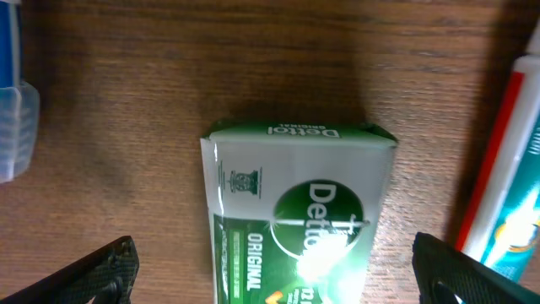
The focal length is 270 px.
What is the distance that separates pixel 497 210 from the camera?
9.4 cm

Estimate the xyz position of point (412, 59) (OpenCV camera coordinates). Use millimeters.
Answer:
(49, -31, 92)

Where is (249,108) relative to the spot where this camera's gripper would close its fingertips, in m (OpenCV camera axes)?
(-0.006, -0.050, 0.003)

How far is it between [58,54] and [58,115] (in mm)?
22

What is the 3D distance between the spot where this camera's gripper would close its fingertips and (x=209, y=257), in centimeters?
3.9

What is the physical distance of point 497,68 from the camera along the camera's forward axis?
93 millimetres

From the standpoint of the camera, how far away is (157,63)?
0.093m

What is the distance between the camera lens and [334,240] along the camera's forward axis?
84 millimetres

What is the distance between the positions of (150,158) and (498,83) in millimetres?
128

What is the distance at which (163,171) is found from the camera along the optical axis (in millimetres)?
107

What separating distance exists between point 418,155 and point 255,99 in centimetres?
6.6

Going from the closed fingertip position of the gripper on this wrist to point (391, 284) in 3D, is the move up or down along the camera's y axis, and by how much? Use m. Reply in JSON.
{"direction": "down", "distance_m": 0.027}

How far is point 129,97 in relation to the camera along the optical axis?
0.097 m

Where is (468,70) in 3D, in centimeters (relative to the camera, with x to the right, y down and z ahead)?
(6.9, -2.8, 9.3)

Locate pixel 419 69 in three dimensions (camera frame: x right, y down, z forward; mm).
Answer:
(52, -28, 93)

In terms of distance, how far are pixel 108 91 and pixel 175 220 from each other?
56mm

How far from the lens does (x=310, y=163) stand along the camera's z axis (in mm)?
76

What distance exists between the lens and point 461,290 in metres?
0.071

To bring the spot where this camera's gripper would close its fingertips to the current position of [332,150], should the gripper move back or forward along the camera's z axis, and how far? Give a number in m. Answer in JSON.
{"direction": "back", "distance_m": 0.020}

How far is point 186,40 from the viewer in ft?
0.294

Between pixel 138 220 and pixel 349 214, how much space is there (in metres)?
0.086
